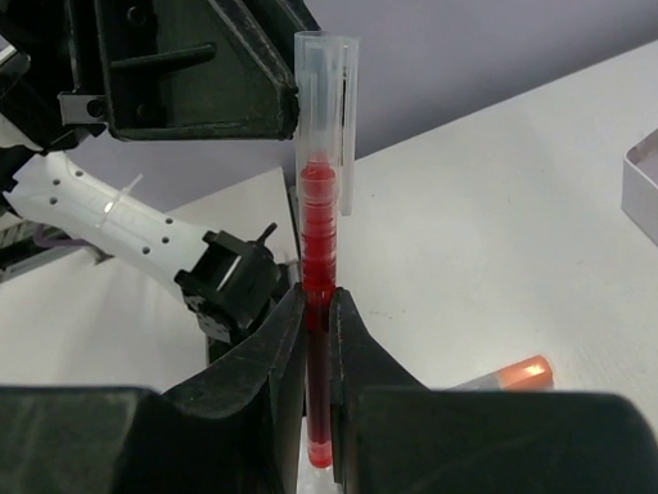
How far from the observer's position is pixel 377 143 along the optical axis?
2.503ft

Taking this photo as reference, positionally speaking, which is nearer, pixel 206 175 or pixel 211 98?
pixel 211 98

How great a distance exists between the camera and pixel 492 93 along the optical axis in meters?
0.74

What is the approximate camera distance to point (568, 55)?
2.345 ft

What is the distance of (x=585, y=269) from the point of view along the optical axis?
0.49 metres

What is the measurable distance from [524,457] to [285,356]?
66 millimetres

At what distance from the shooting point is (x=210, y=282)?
45.0cm

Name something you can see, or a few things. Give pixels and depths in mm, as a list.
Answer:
- table (533, 228): 538 mm
- pen (319, 221): 128 mm

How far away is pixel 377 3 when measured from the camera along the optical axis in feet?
2.04

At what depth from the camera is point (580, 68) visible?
0.73 metres

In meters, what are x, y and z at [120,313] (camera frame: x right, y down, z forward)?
(-0.282, 0.089, 0.686)

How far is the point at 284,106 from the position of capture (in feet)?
0.38

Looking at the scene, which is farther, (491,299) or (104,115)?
(491,299)

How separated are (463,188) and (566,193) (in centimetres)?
11.7

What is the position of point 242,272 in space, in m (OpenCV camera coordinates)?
(-0.078, 0.022, 0.456)

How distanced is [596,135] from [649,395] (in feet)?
1.06

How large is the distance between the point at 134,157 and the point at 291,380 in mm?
701

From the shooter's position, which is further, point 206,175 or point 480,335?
point 206,175
